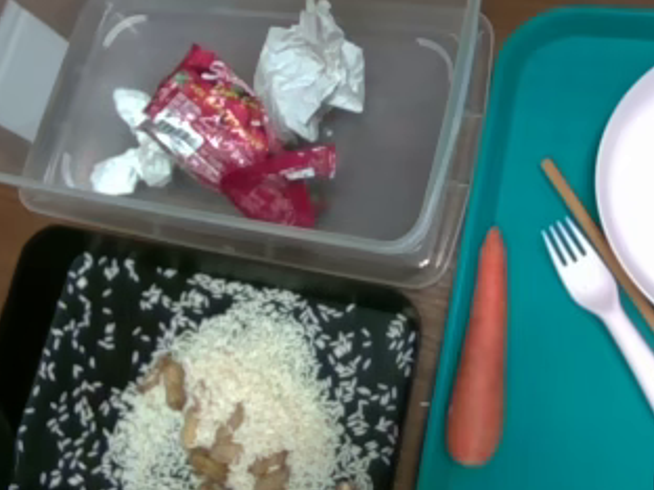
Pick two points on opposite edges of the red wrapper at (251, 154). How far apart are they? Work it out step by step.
True size ~ 12.2 cm
Edge pixels: (162, 82), (315, 205)
Apparent size = sqrt((315 - 162)**2 + (205 - 82)**2) = 196 px
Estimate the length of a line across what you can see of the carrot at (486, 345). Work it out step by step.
True size ~ 12.3 cm
Edge pixels: (467, 465), (504, 244)
Apparent size = sqrt((504 - 467)**2 + (465 - 244)**2) = 224 px
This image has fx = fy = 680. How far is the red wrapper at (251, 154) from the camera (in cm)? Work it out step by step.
Distance from the camera = focal length * true size / apparent size = 680 * 12.2 / 196 = 42.3 cm
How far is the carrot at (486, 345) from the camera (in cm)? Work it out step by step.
Distance from the camera = focal length * true size / apparent size = 680 * 12.3 / 224 = 37.3 cm
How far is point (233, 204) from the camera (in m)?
0.416
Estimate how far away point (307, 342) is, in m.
0.417
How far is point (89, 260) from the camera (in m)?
0.472
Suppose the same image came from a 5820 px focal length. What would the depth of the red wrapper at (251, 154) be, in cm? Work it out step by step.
Distance from the camera = focal length * true size / apparent size = 5820 * 12.2 / 196 = 362.3 cm
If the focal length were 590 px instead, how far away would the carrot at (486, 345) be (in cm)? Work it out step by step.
Distance from the camera = focal length * true size / apparent size = 590 * 12.3 / 224 = 32.4 cm
